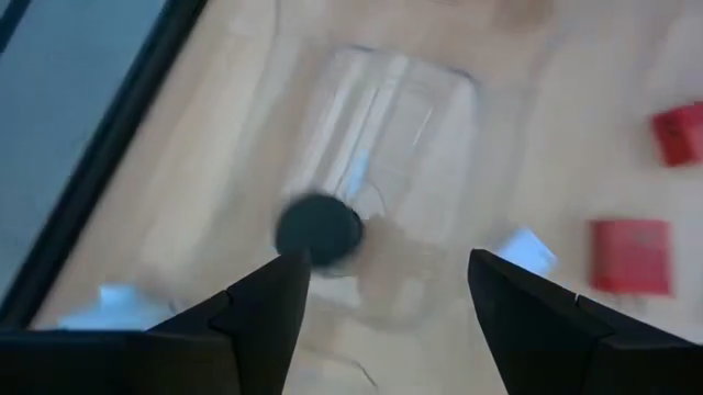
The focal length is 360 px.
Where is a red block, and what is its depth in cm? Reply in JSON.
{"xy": [631, 264], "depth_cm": 25.6}
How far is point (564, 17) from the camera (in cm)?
30.2
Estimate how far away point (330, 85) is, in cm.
30.9
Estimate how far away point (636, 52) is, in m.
0.30
